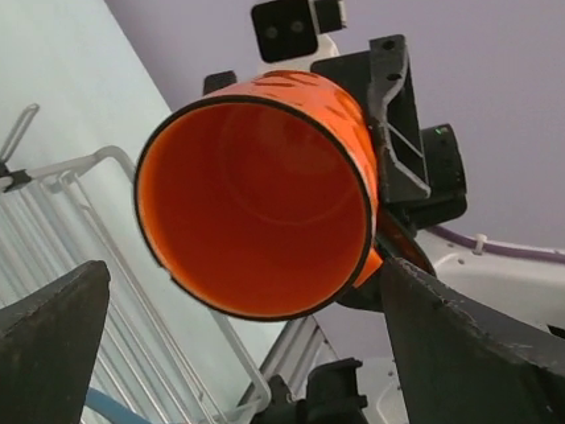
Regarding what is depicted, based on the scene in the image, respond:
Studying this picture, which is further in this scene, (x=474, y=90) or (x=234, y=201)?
(x=474, y=90)

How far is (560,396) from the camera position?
6.6 cm

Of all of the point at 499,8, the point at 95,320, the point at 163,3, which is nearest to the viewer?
the point at 95,320

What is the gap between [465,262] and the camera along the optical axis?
432mm

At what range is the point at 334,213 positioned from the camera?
0.25m

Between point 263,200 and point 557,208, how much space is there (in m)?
0.66

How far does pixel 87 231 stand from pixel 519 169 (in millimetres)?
607

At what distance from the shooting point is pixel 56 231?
1.621ft

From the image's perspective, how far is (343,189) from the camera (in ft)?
0.83

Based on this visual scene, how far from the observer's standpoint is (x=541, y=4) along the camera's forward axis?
71.3 centimetres

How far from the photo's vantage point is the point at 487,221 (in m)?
0.80

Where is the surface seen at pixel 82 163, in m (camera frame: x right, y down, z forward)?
(-0.189, -0.046, 0.475)

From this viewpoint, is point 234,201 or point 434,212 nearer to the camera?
point 234,201

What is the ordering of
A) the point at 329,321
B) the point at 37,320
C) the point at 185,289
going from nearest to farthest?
1. the point at 37,320
2. the point at 185,289
3. the point at 329,321

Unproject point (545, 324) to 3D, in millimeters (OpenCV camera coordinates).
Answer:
(220, 94, 444)

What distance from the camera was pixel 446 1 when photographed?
74.0 centimetres

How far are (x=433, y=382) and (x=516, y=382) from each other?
0.04m

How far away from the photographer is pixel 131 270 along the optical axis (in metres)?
0.56

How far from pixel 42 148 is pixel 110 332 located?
208mm

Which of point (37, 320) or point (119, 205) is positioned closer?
point (37, 320)

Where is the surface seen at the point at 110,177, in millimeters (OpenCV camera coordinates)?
(-208, -41, 609)

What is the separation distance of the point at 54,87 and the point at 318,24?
387mm

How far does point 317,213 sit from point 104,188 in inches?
15.93
